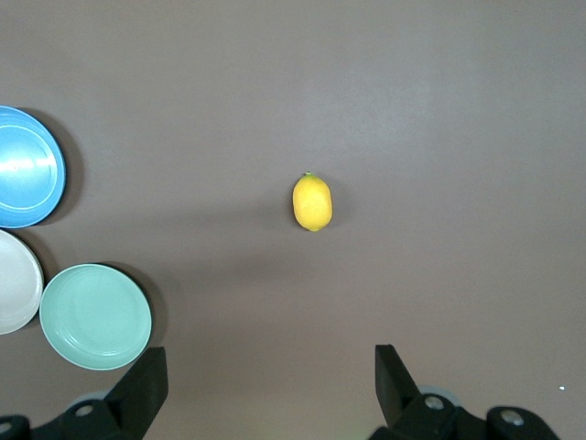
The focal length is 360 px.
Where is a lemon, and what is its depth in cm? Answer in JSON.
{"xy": [312, 197], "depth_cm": 53.6}
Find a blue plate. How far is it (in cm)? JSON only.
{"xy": [31, 158], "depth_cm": 57.5}
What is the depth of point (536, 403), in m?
0.640
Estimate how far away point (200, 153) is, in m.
0.581
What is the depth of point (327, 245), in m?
0.602
